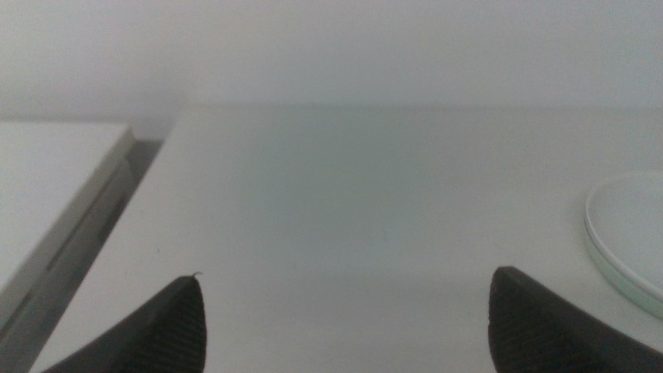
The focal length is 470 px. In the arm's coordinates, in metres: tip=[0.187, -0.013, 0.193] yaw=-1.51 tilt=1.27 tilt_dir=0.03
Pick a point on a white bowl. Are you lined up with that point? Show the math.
White bowl: pixel (633, 224)
Going straight down, the gripper lands: below the image
Gap right in the image: about 0.288 m
Gap up in the image: about 0.240 m
Image right, in the arm's axes = (cos(yaw), sin(yaw)) = (cos(-1.51), sin(-1.51)) = (0.061, -0.998)
Image up, in the arm's axes = (-sin(yaw), cos(yaw)) = (0.998, 0.061)
Move = gap right * image right + gap up * image up = 0.288 * (0.061, -0.998) + 0.240 * (0.998, 0.061) = (0.257, -0.273) m
New position = tip + move = (0.187, -0.013) + (0.257, -0.273) = (0.444, -0.286) m
Distance to move = sqrt(0.257^2 + (-0.273)^2) = 0.375 m
Lined up (within 0.02 m)? 0.375 >= 0.02, so no
